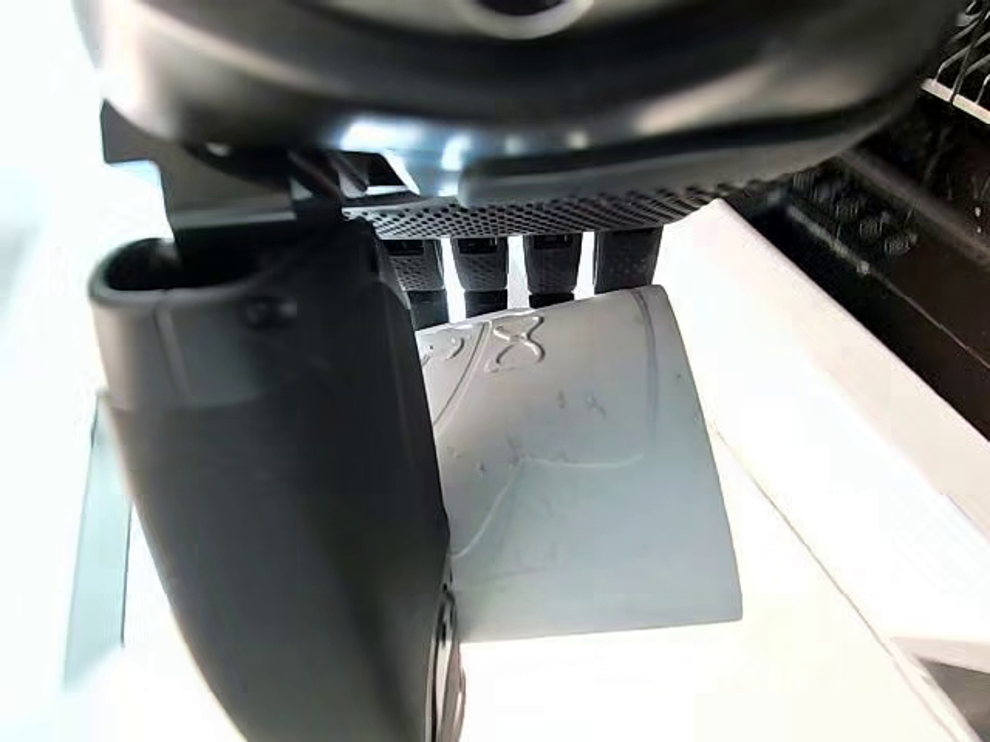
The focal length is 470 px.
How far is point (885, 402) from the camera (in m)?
0.295
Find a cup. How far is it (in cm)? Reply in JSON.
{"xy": [576, 462], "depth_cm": 9.0}
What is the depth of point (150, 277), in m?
0.045
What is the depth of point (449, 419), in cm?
10.3
